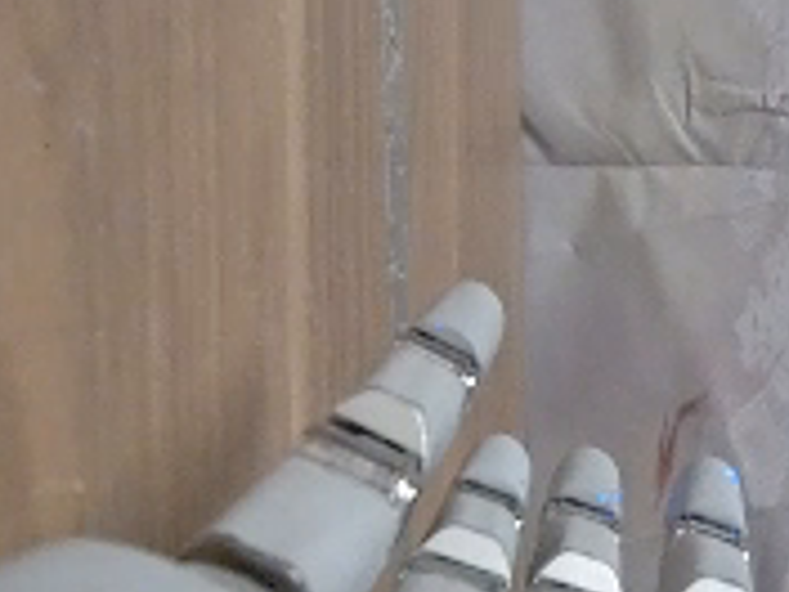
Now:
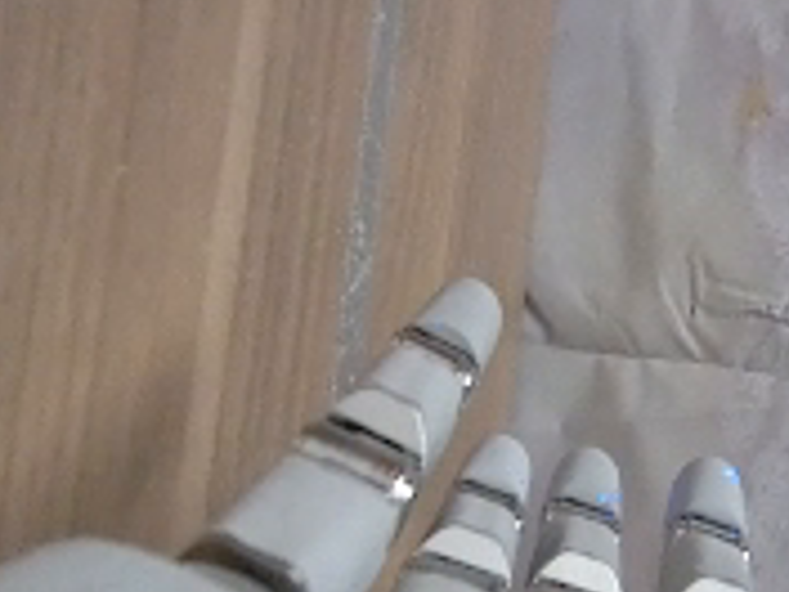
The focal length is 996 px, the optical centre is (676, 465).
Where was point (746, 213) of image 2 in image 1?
[732, 5]
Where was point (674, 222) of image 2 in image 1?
[661, 23]
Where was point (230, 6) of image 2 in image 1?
out of view
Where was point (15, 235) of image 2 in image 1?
out of view
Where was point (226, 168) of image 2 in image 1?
out of view
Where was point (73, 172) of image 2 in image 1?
out of view
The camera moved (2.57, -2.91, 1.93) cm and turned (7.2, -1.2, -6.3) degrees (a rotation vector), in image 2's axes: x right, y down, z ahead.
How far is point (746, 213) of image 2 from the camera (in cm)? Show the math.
Match in image 1: (732, 5)
Lens distortion: small, but non-square pixels can throw off triangulation
Depth by eye ≈ 55.2 cm
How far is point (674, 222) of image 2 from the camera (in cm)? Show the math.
Match in image 1: (661, 23)
Lens distortion: small, but non-square pixels can throw off triangulation
Depth by eye ≈ 55.3 cm
